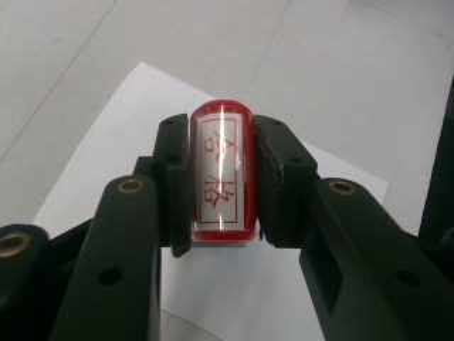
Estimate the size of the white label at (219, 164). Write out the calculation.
Physical size ≈ 3.8 cm
Endpoints: (219, 114), (219, 229)
Size in the image = 229 − 114 = 115 px
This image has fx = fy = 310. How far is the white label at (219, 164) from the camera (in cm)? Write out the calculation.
Depth = focal length × physical size ÷ size in the image = 310 × 3.8 ÷ 115 = 10.2 cm
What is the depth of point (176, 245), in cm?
9.2
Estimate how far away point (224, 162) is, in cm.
10.2
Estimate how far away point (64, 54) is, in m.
0.166
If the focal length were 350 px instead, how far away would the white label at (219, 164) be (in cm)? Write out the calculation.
Depth = focal length × physical size ÷ size in the image = 350 × 3.8 ÷ 115 = 11.6 cm
